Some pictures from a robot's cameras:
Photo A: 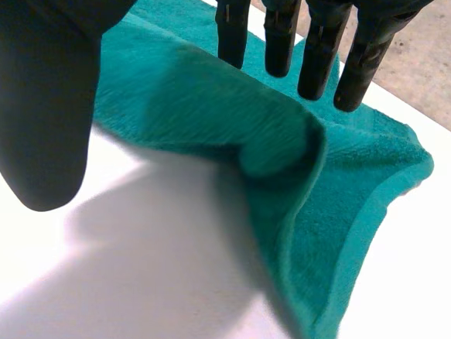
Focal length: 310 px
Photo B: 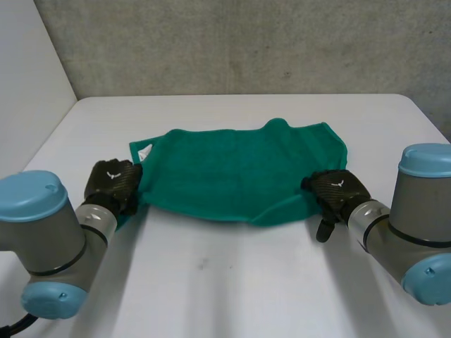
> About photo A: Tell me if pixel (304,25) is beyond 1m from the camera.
no
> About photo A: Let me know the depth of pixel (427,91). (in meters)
0.562
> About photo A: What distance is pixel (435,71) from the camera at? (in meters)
0.545
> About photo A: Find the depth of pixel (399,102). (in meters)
0.569
